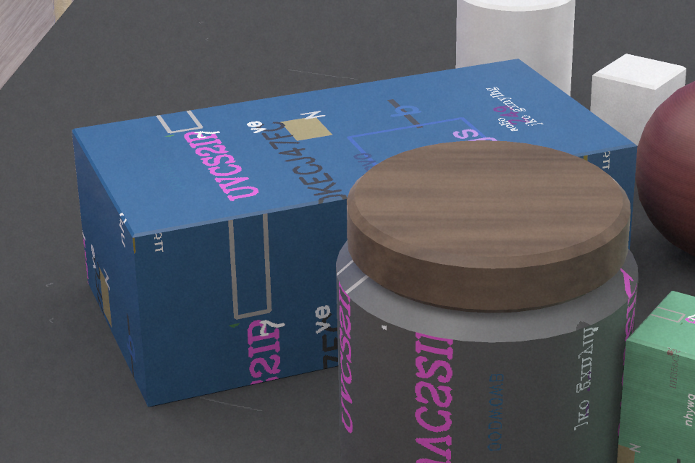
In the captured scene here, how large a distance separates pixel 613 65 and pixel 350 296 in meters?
0.300

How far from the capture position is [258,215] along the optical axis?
1.517 ft

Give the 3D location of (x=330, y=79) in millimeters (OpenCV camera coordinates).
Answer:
(-8, -70, 720)

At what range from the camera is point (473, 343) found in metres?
0.365

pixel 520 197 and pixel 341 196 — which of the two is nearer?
pixel 520 197

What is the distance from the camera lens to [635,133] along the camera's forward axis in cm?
64.2

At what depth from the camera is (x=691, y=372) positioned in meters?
0.376

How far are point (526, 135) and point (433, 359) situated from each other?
0.157 metres

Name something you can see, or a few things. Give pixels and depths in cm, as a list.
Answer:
- block [633, 92]: 63.5 cm

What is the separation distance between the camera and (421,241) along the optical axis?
36.7 cm

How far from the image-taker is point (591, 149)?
1.635 ft

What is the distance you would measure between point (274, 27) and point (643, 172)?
0.965 ft

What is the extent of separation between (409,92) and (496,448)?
0.195m

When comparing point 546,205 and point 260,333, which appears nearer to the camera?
point 546,205

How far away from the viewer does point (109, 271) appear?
0.500m

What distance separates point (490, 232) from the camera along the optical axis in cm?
37.1

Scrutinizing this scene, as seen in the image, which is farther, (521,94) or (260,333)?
(521,94)

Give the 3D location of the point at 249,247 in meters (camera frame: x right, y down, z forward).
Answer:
(-0.029, 0.005, 0.466)
